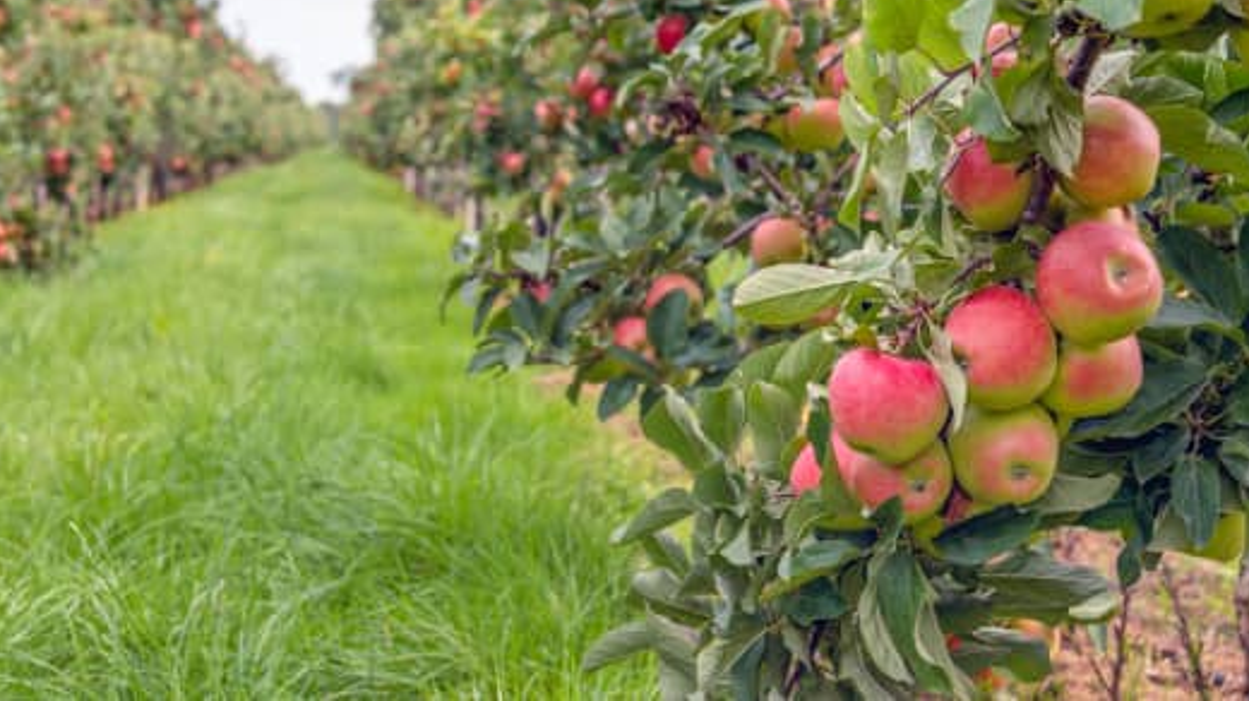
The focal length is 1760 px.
1. Planning a pinch grasp on the green leaf near 1149,402: how wide is it, in centimetres?
4.1 cm
2. Longest visible extent of the apple cluster near 1012,342, in centimetres?
30.1 cm
3. I want to know how far the green leaf near 1149,402 is from the camera. (Unit: centimetres)
116.2 cm
